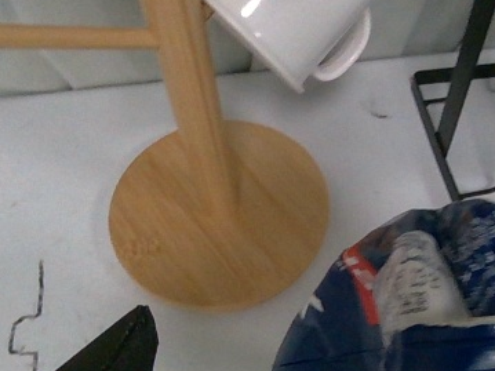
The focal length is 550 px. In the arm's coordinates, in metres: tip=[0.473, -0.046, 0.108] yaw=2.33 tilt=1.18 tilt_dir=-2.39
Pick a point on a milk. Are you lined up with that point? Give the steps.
Milk: pixel (430, 368)
Where the gripper would land, going straight down: (367, 313)
Error right in the image ≈ 0.005 m
Error up in the image ≈ -0.018 m
Image right, in the arm's axes = (cos(yaw), sin(yaw)) = (cos(2.33), sin(2.33)) = (-0.688, 0.725)
Image up, in the arm's axes = (-sin(yaw), cos(yaw)) = (-0.725, -0.688)
Move = error right × image right + error up × image up = 0.005 × (-0.688, 0.725) + (-0.018) × (-0.725, -0.688) = (0.010, 0.016) m
Goal = tip + move = (0.473, -0.046) + (0.010, 0.016) = (0.483, -0.030) m
Distance to move = √(0.010² + 0.016²) = 0.019 m
Lined up (within 0.02 m)? 0.019 < 0.02, so yes
